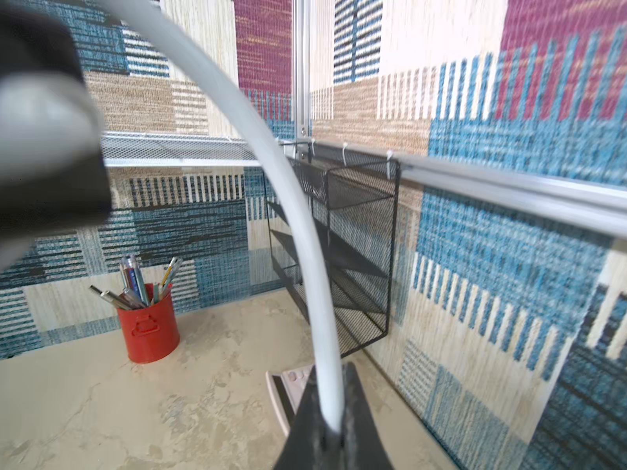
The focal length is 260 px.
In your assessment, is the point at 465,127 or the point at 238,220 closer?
the point at 465,127

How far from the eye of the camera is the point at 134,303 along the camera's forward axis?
525mm

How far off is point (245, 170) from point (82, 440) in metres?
0.553

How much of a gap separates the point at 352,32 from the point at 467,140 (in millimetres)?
313

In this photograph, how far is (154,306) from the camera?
0.524 m

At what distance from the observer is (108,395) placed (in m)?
0.486

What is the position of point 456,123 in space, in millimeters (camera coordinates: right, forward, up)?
(182, 322, 132)

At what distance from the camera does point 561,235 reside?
0.244 m

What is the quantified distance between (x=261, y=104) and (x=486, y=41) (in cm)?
52.3

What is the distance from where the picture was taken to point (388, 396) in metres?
0.473

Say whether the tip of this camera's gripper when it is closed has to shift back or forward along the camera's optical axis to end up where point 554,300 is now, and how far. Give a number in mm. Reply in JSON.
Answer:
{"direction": "forward", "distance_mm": 162}

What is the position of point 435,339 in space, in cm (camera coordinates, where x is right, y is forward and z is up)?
(19.6, 41.1, -15.6)

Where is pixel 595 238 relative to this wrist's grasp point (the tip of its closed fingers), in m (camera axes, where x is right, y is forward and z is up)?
(0.248, 0.126, 0.047)

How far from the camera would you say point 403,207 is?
1.433 ft

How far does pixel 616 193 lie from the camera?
18.5 centimetres

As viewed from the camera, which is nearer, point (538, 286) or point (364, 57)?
point (538, 286)

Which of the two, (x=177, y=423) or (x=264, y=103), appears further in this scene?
(x=264, y=103)

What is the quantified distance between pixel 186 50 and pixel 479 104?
0.333 m

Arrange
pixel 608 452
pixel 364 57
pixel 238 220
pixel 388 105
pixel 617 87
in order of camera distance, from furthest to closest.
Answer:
pixel 238 220 > pixel 364 57 > pixel 388 105 > pixel 608 452 > pixel 617 87

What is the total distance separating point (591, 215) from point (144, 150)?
698mm

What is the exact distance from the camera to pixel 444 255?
0.374 metres

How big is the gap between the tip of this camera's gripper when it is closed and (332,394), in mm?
23

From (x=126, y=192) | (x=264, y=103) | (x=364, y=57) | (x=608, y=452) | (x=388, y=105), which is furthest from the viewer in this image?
(x=264, y=103)

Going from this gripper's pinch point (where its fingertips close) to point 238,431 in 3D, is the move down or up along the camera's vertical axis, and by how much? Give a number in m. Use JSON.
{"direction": "down", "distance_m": 0.236}

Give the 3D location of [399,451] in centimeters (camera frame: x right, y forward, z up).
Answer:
(13.0, 39.1, -30.3)

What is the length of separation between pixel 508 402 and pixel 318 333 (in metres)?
0.378

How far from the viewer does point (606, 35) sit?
0.632ft
